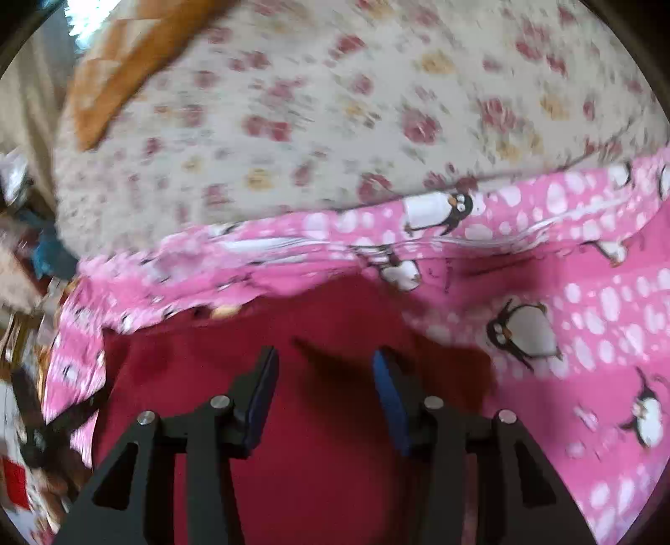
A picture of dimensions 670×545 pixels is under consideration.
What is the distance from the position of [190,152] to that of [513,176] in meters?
0.302

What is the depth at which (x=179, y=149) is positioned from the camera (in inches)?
9.11

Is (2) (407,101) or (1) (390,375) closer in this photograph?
(1) (390,375)

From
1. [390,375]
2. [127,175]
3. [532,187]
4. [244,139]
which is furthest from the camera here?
[127,175]

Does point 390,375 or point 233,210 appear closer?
point 390,375

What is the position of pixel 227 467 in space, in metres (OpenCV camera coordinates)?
(-0.026, 0.049, 0.053)

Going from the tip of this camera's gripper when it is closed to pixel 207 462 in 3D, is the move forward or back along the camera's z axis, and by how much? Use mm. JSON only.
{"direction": "back", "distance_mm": 79}

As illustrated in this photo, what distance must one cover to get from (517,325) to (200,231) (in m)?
0.285

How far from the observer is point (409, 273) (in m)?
0.180

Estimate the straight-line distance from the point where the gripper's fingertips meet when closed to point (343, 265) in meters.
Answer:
0.088

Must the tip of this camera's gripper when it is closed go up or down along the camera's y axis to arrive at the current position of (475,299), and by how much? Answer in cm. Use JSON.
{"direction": "up", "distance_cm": 2.8}

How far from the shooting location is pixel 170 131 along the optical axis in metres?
0.224

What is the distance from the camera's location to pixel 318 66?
160 millimetres

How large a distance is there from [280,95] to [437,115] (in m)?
0.134

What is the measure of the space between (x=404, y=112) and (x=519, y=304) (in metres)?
0.155

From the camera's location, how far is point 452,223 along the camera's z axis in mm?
153

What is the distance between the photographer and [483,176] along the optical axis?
0.136 meters

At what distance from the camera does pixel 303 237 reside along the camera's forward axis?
190 millimetres

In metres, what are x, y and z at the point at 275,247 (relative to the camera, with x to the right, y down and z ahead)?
(-0.037, -0.030, 0.197)

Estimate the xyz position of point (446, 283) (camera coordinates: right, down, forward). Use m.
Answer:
(0.087, -0.002, 0.167)

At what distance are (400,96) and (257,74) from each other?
0.141m

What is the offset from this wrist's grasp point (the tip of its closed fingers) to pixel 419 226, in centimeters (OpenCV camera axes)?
(6.5, -7.8, 3.6)

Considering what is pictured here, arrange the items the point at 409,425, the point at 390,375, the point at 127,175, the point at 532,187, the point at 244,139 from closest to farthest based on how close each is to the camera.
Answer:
the point at 409,425, the point at 390,375, the point at 532,187, the point at 244,139, the point at 127,175

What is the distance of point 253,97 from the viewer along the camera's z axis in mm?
188

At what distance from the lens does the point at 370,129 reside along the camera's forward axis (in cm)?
15.9

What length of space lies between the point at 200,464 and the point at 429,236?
0.177 metres

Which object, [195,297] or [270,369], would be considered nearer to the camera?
[270,369]
